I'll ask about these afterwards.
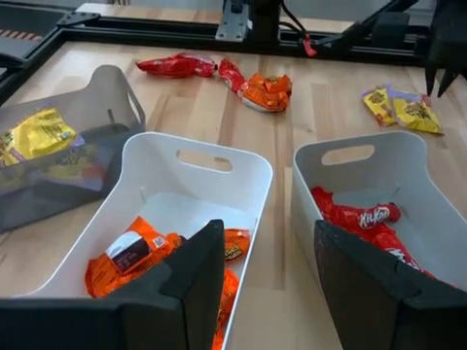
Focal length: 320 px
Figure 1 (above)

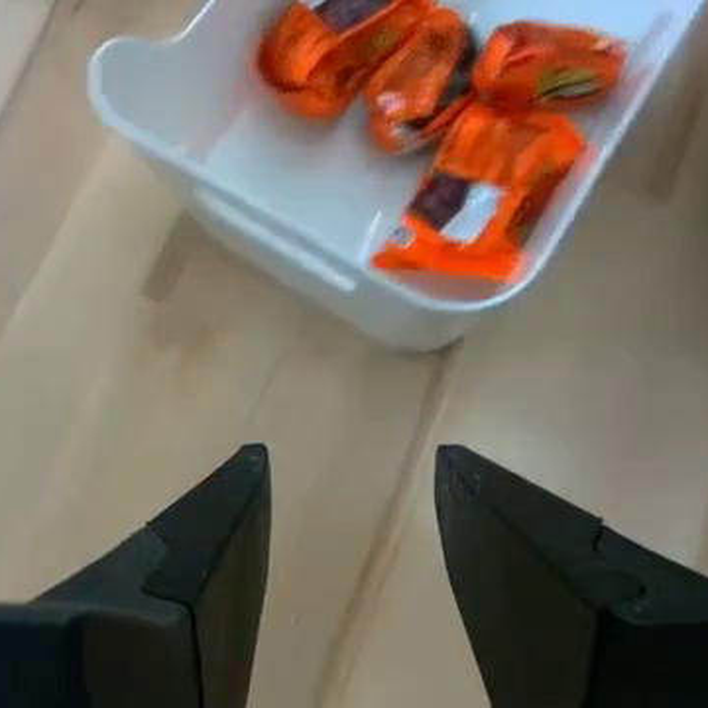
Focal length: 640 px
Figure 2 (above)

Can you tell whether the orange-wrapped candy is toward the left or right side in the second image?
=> right
